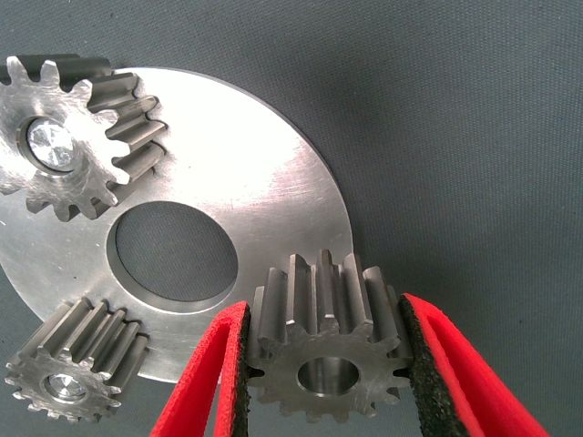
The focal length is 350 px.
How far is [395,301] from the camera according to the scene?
91 mm

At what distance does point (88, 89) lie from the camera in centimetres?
8.0

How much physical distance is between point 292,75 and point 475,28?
0.055 meters

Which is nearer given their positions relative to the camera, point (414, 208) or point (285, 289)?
point (285, 289)

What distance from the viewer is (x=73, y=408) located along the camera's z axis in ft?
0.424

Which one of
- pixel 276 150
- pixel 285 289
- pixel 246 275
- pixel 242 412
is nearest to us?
pixel 242 412

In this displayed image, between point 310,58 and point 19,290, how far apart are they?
141 millimetres

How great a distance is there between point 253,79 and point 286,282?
0.064 metres

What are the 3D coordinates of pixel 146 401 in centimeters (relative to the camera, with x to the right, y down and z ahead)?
(-7.4, 8.9, 17.5)

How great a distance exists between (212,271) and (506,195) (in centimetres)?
11.3

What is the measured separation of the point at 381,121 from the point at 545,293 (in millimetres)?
101

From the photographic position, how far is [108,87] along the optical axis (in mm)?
89

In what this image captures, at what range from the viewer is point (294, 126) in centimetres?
11.4

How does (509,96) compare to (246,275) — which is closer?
(509,96)

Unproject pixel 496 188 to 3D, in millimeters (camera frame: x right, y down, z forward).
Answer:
(71, -13, 123)

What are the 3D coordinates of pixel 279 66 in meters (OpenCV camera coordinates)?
(-0.005, -0.049, 0.107)

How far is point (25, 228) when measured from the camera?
12.6 centimetres

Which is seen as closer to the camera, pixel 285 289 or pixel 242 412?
pixel 242 412

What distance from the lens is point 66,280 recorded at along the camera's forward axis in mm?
136

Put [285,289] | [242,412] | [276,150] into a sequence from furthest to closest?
1. [276,150]
2. [285,289]
3. [242,412]

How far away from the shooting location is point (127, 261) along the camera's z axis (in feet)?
0.458

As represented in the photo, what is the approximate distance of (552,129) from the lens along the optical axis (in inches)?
4.48

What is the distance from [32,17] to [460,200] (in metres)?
0.150
